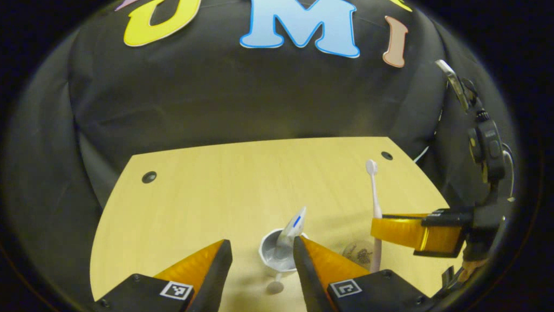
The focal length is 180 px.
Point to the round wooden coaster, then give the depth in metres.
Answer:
[361,254], 0.286 metres

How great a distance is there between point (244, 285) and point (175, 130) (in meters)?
0.561

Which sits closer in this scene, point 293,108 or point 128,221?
point 128,221

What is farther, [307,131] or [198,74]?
[307,131]

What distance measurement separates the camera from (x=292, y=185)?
455 millimetres

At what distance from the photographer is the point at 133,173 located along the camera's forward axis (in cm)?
42.3

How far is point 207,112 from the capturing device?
50.9 centimetres

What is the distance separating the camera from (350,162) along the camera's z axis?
55.8 centimetres

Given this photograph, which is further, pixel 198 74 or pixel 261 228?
pixel 198 74

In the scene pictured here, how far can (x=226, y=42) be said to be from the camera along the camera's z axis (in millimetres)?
376

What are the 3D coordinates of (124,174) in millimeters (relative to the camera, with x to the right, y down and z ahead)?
(-518, 60, 411)

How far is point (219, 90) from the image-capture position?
18.56 inches

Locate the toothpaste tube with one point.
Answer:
(292, 228)

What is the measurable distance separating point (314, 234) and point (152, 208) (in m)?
0.409

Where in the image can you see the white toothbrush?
(374, 199)

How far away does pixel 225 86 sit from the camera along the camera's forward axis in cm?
46.7

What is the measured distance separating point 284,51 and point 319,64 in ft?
0.403

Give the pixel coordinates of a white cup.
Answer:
(278, 252)

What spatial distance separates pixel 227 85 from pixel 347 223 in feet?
1.787

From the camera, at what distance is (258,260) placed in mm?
275

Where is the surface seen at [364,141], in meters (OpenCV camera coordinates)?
(0.387, -0.078, 0.686)
